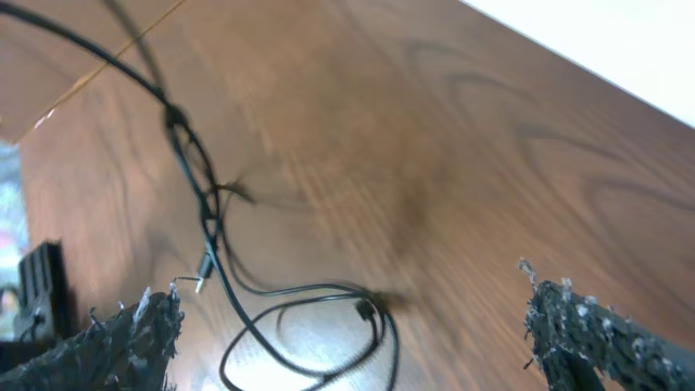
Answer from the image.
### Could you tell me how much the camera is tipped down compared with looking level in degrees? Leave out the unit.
60

